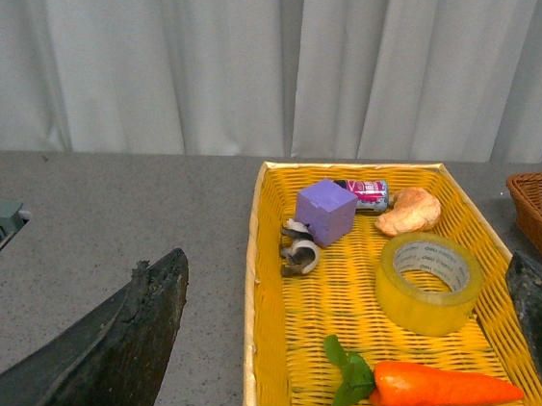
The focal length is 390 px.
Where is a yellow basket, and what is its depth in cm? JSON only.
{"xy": [292, 380], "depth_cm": 34.7}
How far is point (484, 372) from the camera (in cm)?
36.9
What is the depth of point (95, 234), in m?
0.51
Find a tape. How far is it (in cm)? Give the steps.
Position in the image: (428, 313)
Edge pixels: (378, 268), (475, 300)
Apparent span = √((475 - 378)² + (300 - 268)²) = 102 px
Physical span ≈ 10.2 cm
Depth = focal length · physical span / apparent span = 390 · 10.2 / 102 = 39.0 cm
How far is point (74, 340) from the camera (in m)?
0.07
